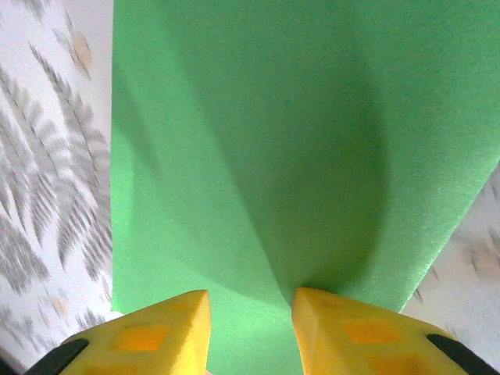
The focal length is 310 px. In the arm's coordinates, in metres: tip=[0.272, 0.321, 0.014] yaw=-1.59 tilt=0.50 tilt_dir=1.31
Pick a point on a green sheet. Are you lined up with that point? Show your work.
Green sheet: at (302, 144)
Going straight down, the gripper lands at: (261, 296)
Error right in the picture: about 0.012 m
Error up in the picture: about 0.049 m
Picture right, in the arm's axes = (cos(yaw), sin(yaw)) = (cos(-1.59), sin(-1.59)) = (-0.019, -1.000)
Picture up, in the arm's axes = (-sin(yaw), cos(yaw)) = (1.000, -0.019)
Move = error right * picture right + error up * picture up = 0.012 * (-0.019, -1.000) + 0.049 * (1.000, -0.019) = (0.049, -0.013) m
Target = tip + move = (0.272, 0.321) + (0.049, -0.013) = (0.321, 0.308) m
Distance to move = sqrt(0.049^2 + (-0.013)^2) = 0.051 m
Lined up (within 0.02 m)? 0.051 >= 0.02, so no
